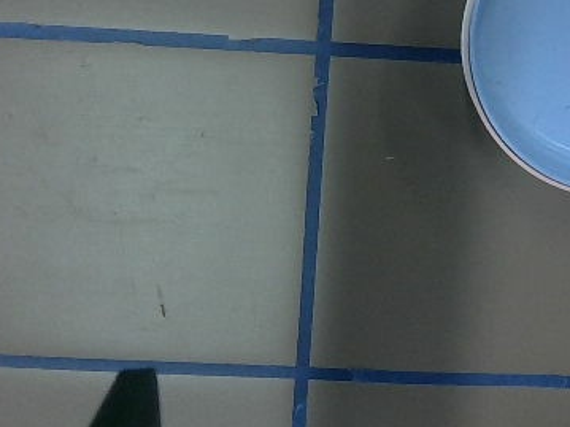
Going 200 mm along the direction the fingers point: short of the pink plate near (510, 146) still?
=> yes
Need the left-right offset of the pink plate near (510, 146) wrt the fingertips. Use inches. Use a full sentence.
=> Relative to the jaws, the side-to-side position of the pink plate near (510, 146) is 4.4 in right.
